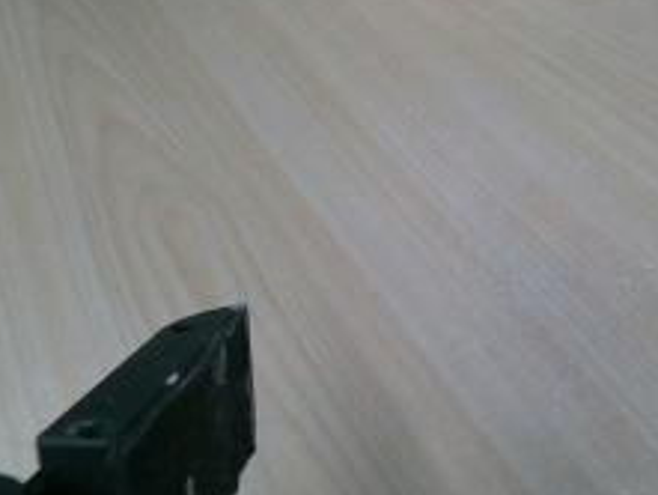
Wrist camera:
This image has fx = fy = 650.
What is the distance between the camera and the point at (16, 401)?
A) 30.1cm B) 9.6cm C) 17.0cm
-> C) 17.0cm
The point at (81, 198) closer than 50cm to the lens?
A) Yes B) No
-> A) Yes
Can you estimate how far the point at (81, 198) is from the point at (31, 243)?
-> 1.9cm
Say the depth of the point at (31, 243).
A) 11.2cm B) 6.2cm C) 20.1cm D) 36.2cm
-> C) 20.1cm
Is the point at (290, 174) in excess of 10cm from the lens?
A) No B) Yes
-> B) Yes
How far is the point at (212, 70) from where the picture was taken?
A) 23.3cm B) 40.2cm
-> A) 23.3cm
